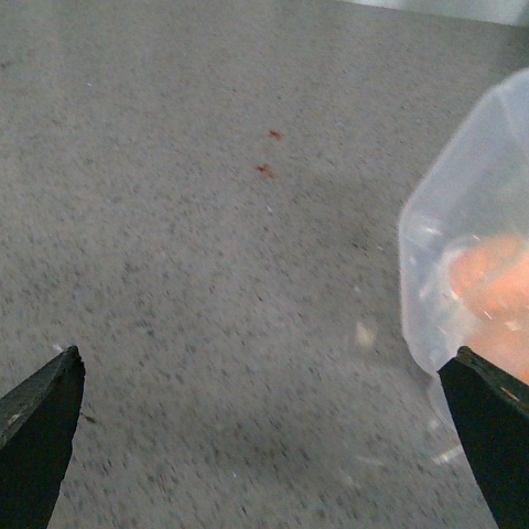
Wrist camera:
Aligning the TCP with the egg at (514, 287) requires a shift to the right.
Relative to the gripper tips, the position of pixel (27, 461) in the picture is lower.
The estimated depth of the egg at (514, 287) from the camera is 0.194 metres.
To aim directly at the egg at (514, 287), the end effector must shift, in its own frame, down.
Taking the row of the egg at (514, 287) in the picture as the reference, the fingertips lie below it.
